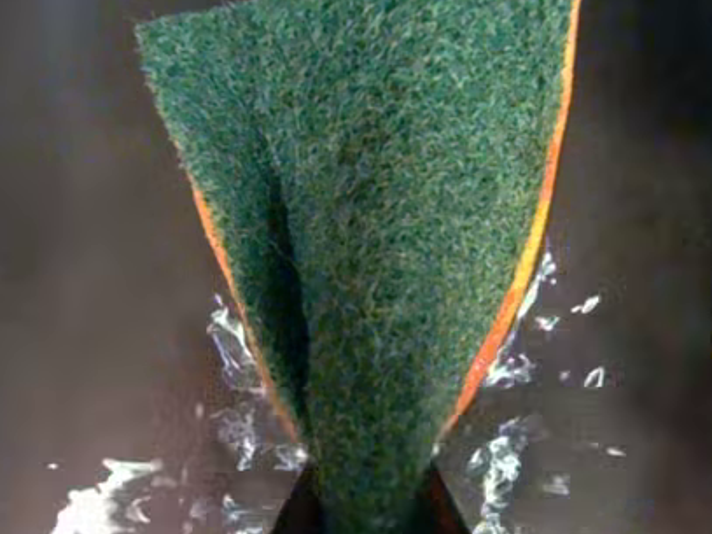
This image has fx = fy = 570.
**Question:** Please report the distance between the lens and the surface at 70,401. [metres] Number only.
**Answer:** 0.104

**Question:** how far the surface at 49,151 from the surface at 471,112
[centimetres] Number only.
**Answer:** 7.1

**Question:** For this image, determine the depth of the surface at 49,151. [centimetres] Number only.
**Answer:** 9.8

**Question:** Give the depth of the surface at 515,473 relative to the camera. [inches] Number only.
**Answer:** 3.9

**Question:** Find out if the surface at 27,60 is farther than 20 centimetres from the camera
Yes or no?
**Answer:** No

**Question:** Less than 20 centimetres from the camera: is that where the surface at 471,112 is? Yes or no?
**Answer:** Yes

